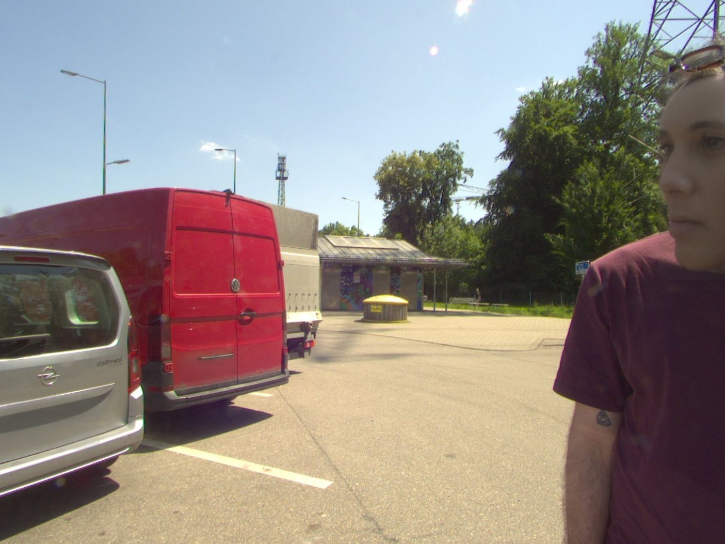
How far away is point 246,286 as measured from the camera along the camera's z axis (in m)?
5.58

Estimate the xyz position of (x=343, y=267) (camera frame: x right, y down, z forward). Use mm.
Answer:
(-1113, -229, 29473)

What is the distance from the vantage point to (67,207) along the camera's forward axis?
19.1ft

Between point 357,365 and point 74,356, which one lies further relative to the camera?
point 357,365

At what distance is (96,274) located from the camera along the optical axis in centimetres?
360

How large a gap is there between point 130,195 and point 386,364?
678 cm

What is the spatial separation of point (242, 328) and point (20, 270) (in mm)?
2598

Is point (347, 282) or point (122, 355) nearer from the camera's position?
point (122, 355)

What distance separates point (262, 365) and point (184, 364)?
116 centimetres

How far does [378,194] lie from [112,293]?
66.6 metres

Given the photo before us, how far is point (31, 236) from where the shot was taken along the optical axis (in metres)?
6.20

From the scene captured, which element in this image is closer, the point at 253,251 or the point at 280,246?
the point at 253,251

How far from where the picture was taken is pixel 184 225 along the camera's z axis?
4.95m

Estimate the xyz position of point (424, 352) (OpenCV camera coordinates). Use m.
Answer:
(1.53, 1.92, 12.71)

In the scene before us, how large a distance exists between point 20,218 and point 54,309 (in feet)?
10.9

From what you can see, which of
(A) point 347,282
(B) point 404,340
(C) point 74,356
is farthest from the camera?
(A) point 347,282

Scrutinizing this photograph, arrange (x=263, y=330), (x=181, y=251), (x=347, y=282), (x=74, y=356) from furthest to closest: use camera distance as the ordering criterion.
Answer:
1. (x=347, y=282)
2. (x=263, y=330)
3. (x=181, y=251)
4. (x=74, y=356)

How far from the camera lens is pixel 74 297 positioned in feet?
13.8

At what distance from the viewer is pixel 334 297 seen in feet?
95.6

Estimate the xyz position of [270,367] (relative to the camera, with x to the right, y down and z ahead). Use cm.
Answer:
(-108, 107, 583)

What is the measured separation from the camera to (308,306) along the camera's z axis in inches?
362

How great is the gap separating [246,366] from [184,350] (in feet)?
2.73

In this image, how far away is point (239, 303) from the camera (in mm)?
5444
